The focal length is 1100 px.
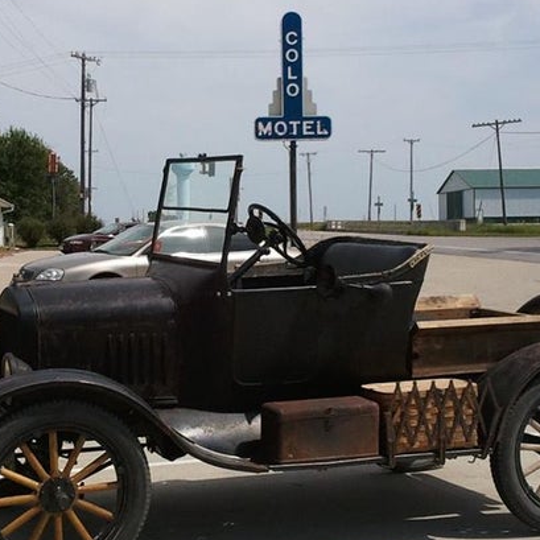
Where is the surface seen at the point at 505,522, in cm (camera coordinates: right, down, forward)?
(127, 137, 604)

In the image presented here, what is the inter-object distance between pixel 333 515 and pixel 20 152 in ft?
220

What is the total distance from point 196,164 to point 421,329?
1.60 meters

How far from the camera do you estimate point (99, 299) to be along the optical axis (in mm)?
5381

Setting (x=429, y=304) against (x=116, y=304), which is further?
(x=429, y=304)

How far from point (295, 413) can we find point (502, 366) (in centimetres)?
124

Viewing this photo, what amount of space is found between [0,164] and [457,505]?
67407 millimetres

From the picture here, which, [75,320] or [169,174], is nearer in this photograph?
[75,320]

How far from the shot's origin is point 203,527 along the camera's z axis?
5.94 metres

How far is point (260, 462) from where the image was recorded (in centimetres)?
529

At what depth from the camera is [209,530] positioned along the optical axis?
5.89 meters

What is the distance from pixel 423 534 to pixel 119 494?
5.75 ft

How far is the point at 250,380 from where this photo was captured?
557 centimetres

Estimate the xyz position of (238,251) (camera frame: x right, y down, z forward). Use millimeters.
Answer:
(-162, -95, 5618)

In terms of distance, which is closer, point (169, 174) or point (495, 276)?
point (169, 174)

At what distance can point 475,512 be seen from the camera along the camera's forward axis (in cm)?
622

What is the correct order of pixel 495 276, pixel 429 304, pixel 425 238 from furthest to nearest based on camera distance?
pixel 425 238 → pixel 495 276 → pixel 429 304

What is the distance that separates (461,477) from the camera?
276 inches

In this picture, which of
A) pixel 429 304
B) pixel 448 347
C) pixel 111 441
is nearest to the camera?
pixel 111 441

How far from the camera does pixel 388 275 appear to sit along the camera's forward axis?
567 centimetres

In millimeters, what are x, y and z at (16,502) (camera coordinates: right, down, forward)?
(-1114, 1022, 4807)

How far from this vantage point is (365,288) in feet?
18.6

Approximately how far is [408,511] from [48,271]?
10.8m
